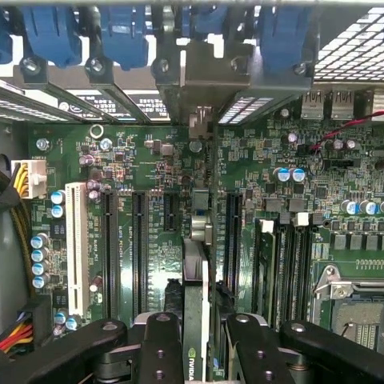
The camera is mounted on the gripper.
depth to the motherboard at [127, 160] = 0.205 m
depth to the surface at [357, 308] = 0.216 m
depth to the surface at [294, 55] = 0.086 m
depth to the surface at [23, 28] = 0.088 m
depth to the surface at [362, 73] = 0.156 m
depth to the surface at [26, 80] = 0.095 m
